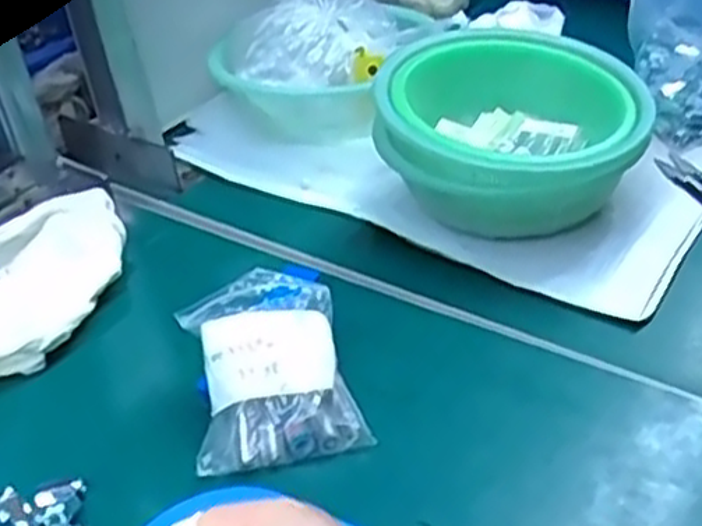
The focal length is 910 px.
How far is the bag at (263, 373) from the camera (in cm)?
48.7
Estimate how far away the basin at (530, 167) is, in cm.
65.4
